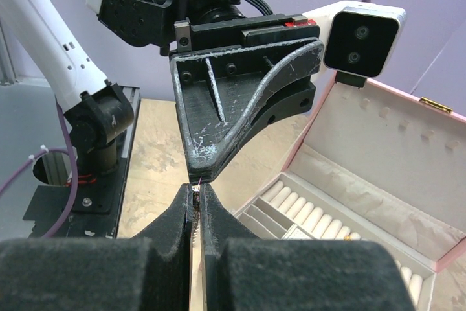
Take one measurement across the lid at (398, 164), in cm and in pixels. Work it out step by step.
Real span ≈ 16.2 cm
Edges: (367, 218), (433, 107)
Span in pixels = √((433 − 367)² + (218 − 107)²) = 129 px
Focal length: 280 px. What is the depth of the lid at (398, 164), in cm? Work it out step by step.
Distance from the camera = focal length × real span / span in pixels = 280 × 16.2 / 129 = 35.2 cm
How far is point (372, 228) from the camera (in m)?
0.38
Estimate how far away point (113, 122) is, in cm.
39.5
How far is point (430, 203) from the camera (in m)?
0.34
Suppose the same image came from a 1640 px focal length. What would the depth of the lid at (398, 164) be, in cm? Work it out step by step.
Distance from the camera = focal length × real span / span in pixels = 1640 × 16.2 / 129 = 206.0 cm
